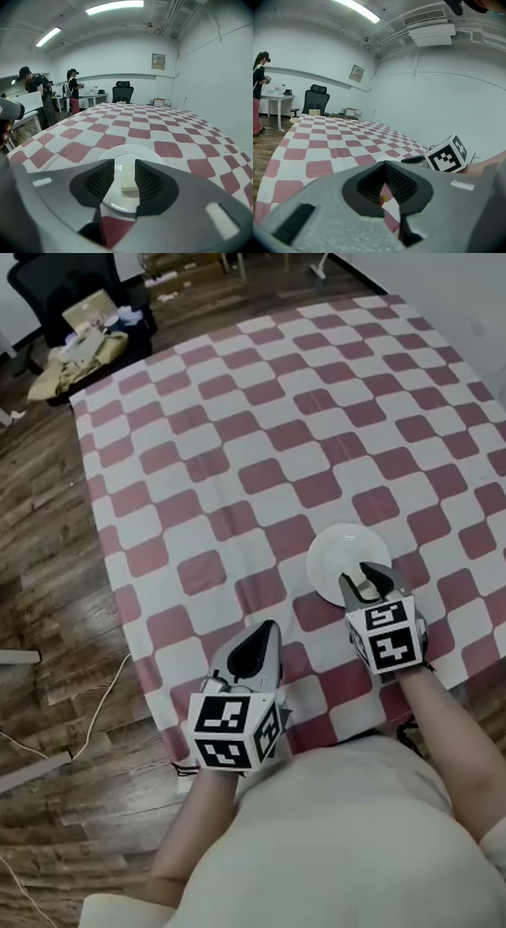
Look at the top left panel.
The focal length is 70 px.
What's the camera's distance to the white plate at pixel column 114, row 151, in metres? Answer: Around 0.184 metres
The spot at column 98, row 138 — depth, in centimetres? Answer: Around 24.1 centimetres
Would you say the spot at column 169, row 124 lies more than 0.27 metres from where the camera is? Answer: Yes
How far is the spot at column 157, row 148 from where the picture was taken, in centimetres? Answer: Around 21.1 centimetres
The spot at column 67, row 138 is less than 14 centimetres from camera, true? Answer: No
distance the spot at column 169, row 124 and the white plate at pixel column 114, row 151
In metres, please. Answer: Around 0.316 metres
